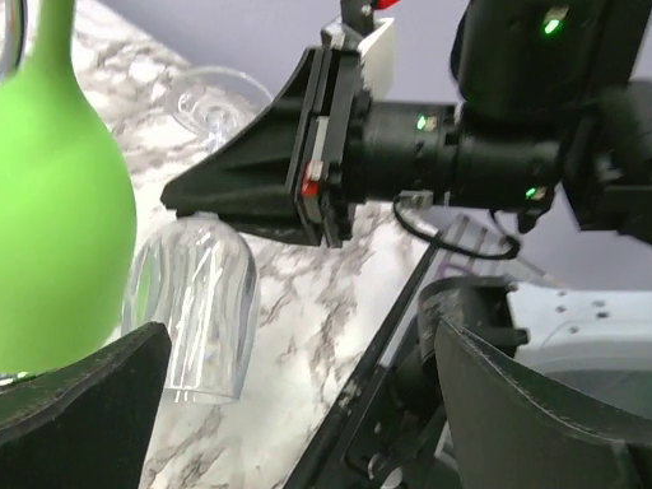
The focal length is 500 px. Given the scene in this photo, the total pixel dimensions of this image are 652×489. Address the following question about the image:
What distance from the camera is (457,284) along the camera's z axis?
39.2cm

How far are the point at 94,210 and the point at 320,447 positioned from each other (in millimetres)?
303

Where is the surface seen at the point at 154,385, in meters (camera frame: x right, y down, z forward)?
(-0.047, 0.038, 0.134)

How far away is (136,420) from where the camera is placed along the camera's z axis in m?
0.121

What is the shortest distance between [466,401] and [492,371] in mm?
18

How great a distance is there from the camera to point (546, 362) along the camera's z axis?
0.365m

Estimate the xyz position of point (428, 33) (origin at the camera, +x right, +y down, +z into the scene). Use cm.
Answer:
(12.0, -24.6, 59.4)

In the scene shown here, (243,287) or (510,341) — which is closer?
(243,287)

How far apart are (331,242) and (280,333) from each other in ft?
0.660

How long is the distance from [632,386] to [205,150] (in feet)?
1.932

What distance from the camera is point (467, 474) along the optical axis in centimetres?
11.7

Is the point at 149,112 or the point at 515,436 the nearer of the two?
the point at 515,436

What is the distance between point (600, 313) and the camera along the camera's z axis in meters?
0.365

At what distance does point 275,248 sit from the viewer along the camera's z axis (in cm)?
53.8

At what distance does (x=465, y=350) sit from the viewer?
120 millimetres

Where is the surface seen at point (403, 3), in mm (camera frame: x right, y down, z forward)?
(89, -279, 590)

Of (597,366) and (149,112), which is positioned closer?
(597,366)

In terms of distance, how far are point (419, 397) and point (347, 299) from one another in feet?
0.450

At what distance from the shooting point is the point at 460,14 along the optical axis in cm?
57.0

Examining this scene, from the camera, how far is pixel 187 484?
353 millimetres

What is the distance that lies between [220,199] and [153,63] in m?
0.499

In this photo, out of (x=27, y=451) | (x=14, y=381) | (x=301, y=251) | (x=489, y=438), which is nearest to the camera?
(x=27, y=451)

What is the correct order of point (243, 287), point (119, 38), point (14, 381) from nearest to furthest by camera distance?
point (243, 287) → point (14, 381) → point (119, 38)
